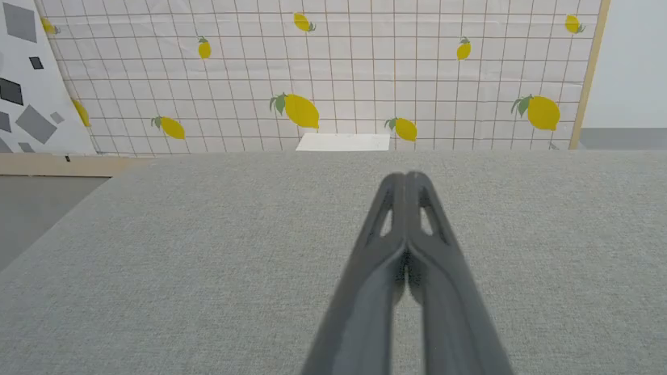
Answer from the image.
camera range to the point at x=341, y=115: 99.1 cm
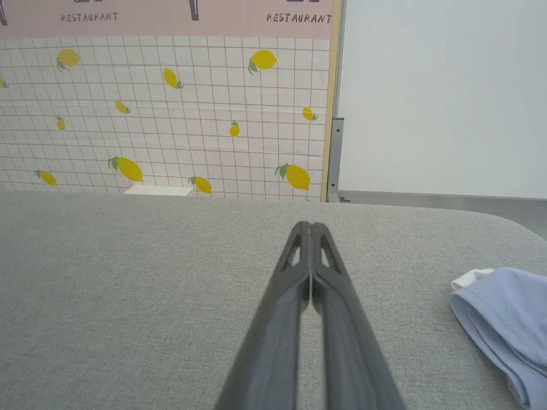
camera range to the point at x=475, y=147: 98.8 cm
